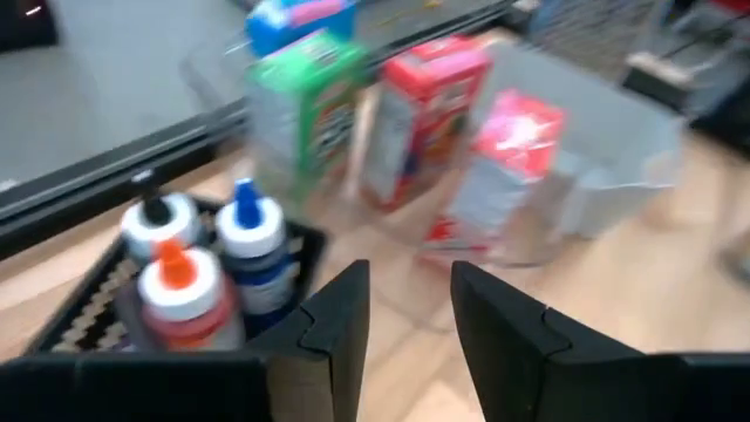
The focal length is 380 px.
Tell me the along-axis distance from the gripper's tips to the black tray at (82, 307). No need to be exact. Around 6 cm to go.
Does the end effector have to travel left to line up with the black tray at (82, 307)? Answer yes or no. yes
